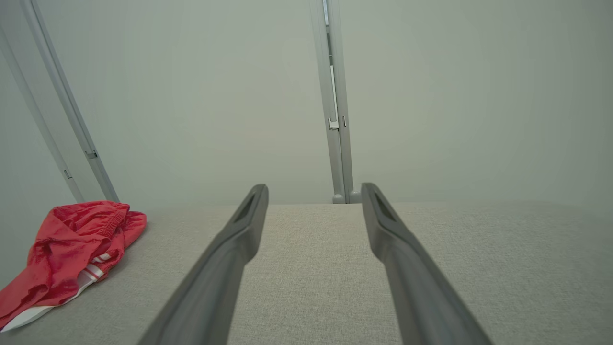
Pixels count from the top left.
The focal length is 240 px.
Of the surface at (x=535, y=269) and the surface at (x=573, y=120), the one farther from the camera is the surface at (x=573, y=120).
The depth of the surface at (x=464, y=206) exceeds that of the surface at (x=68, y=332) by 13.1 cm.
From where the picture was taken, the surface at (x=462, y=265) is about 28.0 cm away.
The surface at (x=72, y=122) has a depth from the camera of 83.6 cm.
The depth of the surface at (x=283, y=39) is 64.9 cm.
